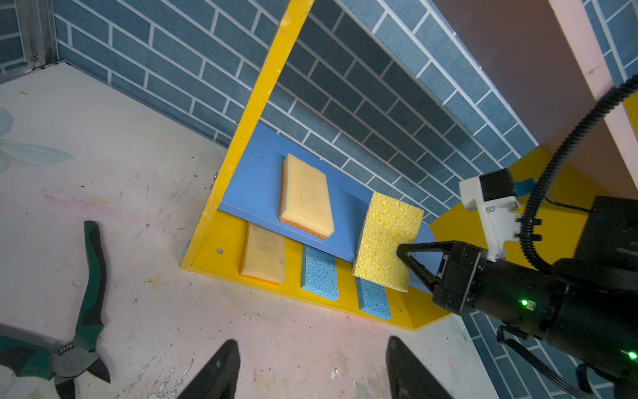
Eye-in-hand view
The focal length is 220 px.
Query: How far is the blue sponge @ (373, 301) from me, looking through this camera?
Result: That's 0.47m.
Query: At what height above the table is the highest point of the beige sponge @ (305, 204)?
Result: Its top is 0.17m up.
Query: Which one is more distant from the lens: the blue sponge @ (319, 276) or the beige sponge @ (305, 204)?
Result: Looks like the blue sponge.
